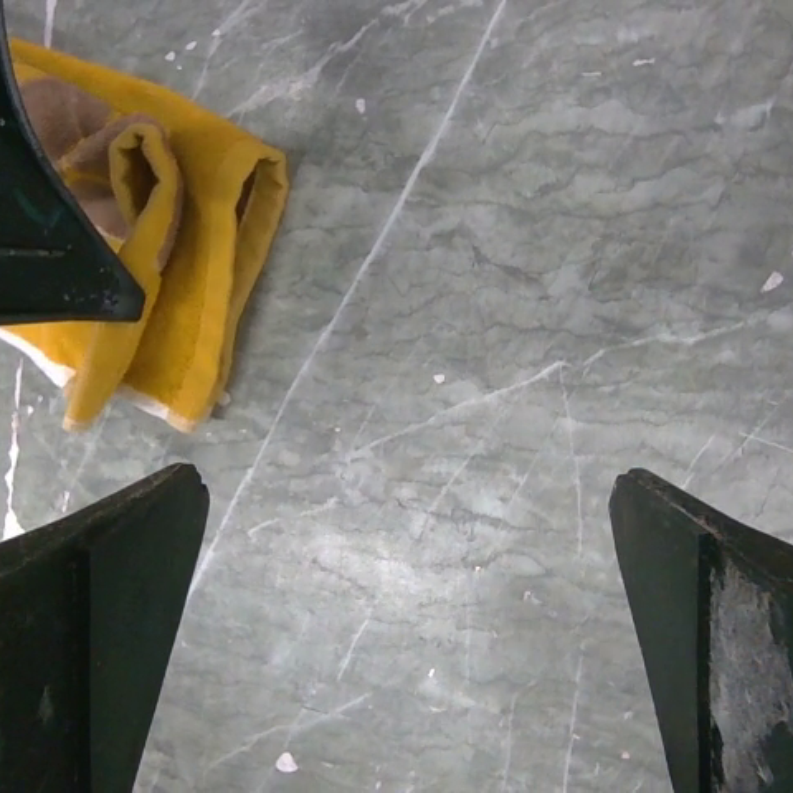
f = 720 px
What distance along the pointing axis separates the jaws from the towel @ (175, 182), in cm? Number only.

15.0

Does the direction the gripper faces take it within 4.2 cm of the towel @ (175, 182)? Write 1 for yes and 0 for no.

0

